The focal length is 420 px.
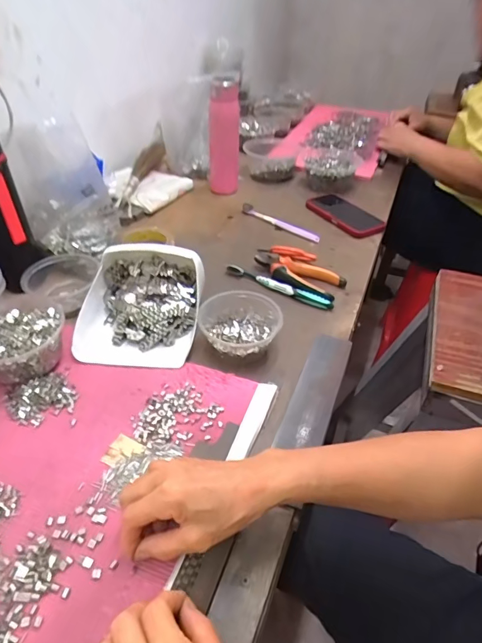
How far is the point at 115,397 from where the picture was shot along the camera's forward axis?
1.607 ft

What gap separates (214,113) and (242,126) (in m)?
0.306

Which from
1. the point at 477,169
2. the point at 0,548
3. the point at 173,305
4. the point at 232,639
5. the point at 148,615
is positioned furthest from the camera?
the point at 477,169

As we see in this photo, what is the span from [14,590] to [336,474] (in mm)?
273

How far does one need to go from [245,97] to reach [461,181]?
76.9 centimetres

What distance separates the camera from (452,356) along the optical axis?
24.15 inches

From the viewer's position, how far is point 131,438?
1.467 ft

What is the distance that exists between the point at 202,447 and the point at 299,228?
47.9 cm

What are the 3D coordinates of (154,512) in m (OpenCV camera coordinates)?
(-0.066, 0.146, 0.325)

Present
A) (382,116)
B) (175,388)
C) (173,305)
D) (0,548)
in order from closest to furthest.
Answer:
(0,548) < (175,388) < (173,305) < (382,116)

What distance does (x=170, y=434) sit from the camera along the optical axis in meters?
0.451

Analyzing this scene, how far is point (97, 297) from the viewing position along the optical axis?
0.596 m

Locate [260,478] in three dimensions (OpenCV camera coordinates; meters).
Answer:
(0.016, 0.126, 0.341)

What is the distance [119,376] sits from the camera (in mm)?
514

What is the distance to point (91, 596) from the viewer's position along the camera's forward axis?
339mm

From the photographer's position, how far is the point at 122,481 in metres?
0.411

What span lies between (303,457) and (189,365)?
8.37 inches

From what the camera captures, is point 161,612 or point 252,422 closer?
point 161,612

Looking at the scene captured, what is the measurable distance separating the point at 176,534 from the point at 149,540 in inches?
1.01

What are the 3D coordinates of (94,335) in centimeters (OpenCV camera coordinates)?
(-19.3, 1.9, 55.9)

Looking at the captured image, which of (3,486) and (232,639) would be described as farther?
(3,486)

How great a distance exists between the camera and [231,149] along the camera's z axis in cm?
89.1

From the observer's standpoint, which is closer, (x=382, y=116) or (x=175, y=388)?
(x=175, y=388)
